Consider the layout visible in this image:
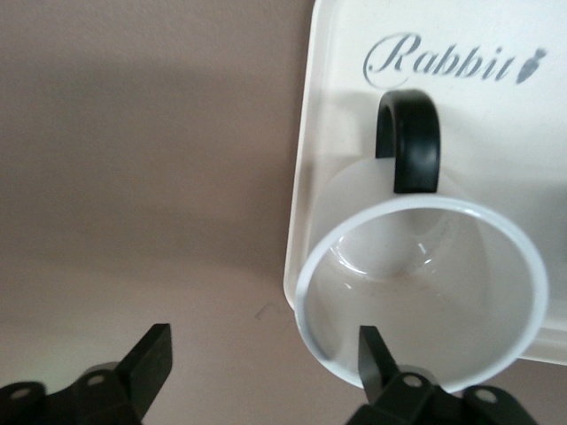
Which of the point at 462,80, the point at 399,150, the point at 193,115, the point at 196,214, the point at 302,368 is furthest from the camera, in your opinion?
the point at 302,368

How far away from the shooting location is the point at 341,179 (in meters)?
0.188

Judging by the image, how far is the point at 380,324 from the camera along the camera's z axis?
18.3cm

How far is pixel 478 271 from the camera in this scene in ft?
0.545

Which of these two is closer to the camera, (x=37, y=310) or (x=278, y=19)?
(x=278, y=19)

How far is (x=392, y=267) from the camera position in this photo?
22.0 centimetres

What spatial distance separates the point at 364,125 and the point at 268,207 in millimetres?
77

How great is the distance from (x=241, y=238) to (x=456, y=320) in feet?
0.444

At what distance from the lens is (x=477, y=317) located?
154 millimetres

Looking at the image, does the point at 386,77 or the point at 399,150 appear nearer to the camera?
the point at 399,150

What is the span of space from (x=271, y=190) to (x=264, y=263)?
53mm

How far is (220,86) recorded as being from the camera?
0.636ft

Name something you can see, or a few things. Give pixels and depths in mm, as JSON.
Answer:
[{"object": "cup", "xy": [424, 297], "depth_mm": 197}]

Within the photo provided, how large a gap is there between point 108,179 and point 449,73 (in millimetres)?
213

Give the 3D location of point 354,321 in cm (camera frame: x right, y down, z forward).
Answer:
(3.6, 5.6, 18.1)

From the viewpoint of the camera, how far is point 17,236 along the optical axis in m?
0.253

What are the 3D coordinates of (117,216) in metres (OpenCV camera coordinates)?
(-0.116, 0.000, 0.236)

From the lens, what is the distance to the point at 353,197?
0.145 metres
